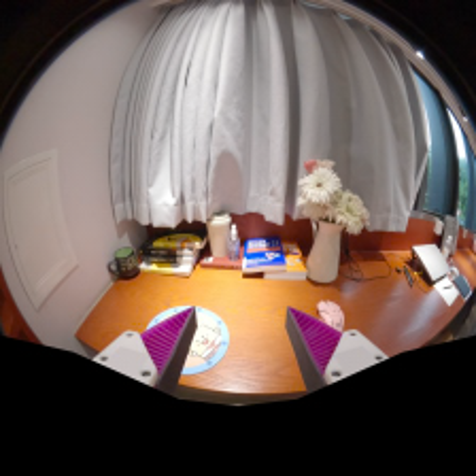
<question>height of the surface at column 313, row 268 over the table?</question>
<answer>Its height is 4.6 cm.</answer>
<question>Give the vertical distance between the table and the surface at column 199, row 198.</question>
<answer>Its height is 26.5 cm.</answer>
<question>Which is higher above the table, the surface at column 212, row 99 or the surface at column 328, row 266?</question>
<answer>The surface at column 212, row 99 is higher.</answer>
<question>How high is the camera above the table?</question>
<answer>It's 39.5 cm up.</answer>
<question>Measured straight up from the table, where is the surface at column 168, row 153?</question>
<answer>Its height is 41.5 cm.</answer>
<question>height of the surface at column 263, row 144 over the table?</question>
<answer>Its height is 43.6 cm.</answer>
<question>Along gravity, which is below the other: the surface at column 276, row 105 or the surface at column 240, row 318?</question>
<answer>The surface at column 240, row 318 is lower.</answer>
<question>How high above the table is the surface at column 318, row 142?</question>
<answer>Its height is 45.4 cm.</answer>
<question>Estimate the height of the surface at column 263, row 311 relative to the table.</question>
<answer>It's 0.0 cm up.</answer>
